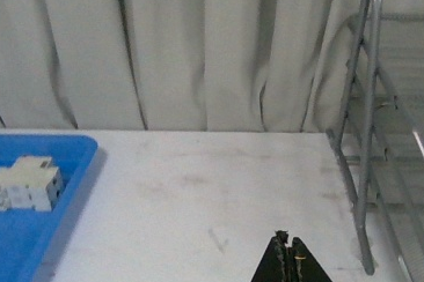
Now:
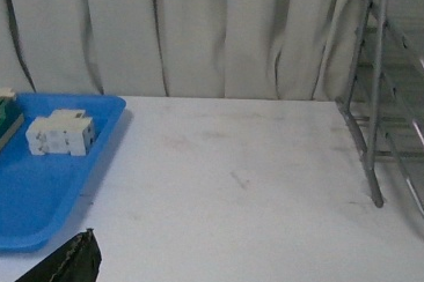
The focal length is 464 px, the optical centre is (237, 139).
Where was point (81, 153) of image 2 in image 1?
[46, 208]
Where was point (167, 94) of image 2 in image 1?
[145, 127]
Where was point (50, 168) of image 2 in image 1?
[10, 229]
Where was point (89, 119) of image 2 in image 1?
[55, 169]
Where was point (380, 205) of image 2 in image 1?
[371, 271]
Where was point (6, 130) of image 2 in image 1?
out of view
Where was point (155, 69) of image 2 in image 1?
[130, 104]
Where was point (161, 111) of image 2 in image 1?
[137, 149]
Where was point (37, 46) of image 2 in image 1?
[1, 82]
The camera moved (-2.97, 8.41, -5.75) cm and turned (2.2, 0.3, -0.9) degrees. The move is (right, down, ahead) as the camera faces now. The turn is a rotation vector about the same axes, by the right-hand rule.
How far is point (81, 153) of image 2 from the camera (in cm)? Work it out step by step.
Match in image 1: (46, 208)
Lens distortion: small
Without the rotation = (46, 208) rotated by (-2.2, -0.3, 0.9) degrees = (41, 223)
Shift in y = 223 − 153 = 70 px
Pixels from centre = 223 − 139 = 84 px
Depth = (focal length × move down − pixels from centre × move ahead) ÷ shift = (464 × 8.41 − 84 × (-5.75)) ÷ 70 = (3902.24 − (-483)) ÷ 70 = 4385.24 ÷ 70 = 62.6 cm
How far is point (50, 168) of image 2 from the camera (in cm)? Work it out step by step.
Match in image 1: (10, 229)
Lens distortion: small
Without the rotation = (10, 229) rotated by (-2.2, -0.3, 0.9) degrees = (4, 244)
Shift in y = 244 − 168 = 76 px
Pixels from centre = 244 − 139 = 105 px
Depth = (focal length × move down − pixels from centre × move ahead) ÷ shift = (464 × 8.41 − 105 × (-5.75)) ÷ 76 = (3902.24 − (-603.75)) ÷ 76 = 4505.99 ÷ 76 = 59.3 cm
